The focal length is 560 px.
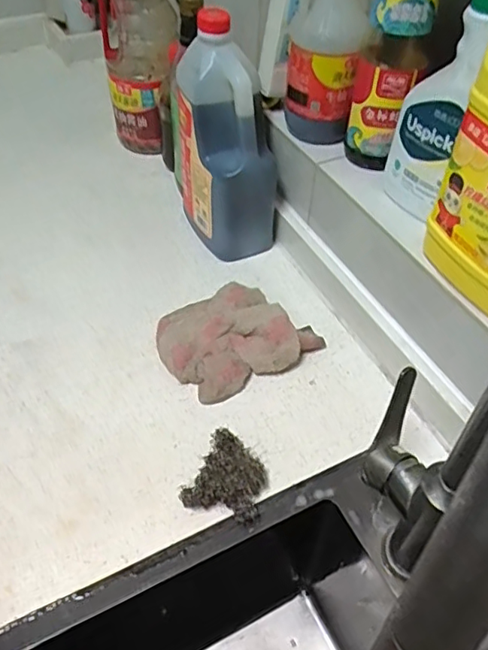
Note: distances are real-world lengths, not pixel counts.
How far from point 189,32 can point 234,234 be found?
240 mm

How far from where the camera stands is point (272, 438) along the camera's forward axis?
554 mm

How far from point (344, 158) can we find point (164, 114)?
0.317m

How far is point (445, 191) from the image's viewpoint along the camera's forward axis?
18.63 inches

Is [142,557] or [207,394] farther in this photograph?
[207,394]

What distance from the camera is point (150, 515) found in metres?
0.498

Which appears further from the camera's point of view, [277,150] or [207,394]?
[277,150]

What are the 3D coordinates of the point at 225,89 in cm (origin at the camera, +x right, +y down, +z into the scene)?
(-2.0, -26.2, 62.5)

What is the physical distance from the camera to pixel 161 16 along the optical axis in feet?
2.905

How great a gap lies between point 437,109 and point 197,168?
288 mm

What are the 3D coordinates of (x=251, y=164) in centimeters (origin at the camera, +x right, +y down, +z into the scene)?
(0.9, -18.3, 64.4)

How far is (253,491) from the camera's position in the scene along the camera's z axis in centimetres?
50.2

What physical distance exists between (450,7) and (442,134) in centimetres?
12.5

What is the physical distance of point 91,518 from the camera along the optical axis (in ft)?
1.626

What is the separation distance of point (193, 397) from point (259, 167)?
10.87 inches

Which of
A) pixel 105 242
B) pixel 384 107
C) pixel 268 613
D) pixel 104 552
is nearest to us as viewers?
pixel 104 552

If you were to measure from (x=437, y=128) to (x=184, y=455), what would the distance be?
386 millimetres

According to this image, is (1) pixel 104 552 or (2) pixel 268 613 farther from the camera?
(2) pixel 268 613

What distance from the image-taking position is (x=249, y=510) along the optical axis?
1.641 ft

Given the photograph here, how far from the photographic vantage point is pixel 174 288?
2.325 feet

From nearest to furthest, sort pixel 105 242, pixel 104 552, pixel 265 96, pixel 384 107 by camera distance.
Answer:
1. pixel 104 552
2. pixel 384 107
3. pixel 265 96
4. pixel 105 242

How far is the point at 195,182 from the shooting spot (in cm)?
68.7

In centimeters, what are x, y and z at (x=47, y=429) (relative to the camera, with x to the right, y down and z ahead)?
(-19.4, 10.3, 56.0)
